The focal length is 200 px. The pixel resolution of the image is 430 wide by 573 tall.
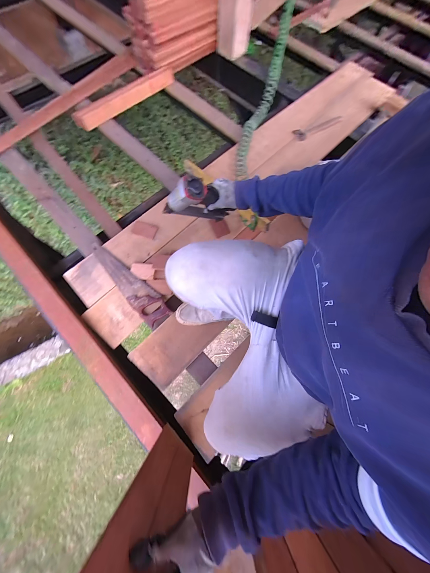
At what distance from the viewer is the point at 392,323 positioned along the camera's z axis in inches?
7.23

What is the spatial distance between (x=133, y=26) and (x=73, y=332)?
1.747 metres

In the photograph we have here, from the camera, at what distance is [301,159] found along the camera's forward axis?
1174mm

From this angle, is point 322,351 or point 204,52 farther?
point 204,52

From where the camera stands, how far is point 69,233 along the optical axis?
36.09 inches

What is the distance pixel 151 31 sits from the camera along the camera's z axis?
45.21 inches

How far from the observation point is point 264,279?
40.0cm

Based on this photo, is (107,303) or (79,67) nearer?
(107,303)

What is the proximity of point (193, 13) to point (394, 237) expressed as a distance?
79.55 inches

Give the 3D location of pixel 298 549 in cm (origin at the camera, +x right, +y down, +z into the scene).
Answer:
(16.8, 52.9, 39.4)

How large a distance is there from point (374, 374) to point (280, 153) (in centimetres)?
128.5

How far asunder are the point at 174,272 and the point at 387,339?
300mm

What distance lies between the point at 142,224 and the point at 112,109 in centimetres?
96.9

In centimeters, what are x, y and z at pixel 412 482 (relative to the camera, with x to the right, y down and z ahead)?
(18.7, 18.6, 18.6)

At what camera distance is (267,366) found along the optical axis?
0.446 meters

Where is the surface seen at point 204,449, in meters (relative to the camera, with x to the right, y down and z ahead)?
(-0.035, 0.531, 0.637)

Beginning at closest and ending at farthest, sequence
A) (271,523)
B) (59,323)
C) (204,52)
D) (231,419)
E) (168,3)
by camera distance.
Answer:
(271,523) < (231,419) < (59,323) < (168,3) < (204,52)

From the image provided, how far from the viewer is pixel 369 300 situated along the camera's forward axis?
20.3 cm

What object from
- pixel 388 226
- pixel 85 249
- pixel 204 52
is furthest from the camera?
pixel 204 52

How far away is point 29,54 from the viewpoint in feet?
4.303

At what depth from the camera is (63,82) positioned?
133.2 centimetres

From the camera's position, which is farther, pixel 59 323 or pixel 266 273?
pixel 59 323

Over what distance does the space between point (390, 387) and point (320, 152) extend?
144.7 cm
